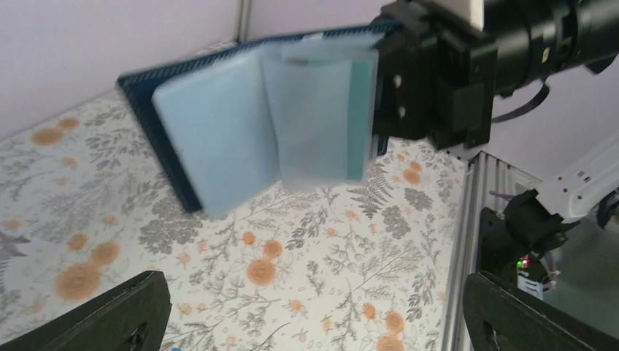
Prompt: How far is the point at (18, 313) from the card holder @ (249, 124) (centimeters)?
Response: I get 36.8 centimeters.

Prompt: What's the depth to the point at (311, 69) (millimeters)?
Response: I'd say 176 millimeters.

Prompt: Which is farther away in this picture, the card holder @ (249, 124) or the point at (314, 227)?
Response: The point at (314, 227).

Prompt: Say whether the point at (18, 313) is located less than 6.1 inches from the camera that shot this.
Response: No.

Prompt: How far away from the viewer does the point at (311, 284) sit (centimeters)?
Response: It's 45.3 centimeters away.

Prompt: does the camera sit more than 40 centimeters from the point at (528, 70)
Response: No.

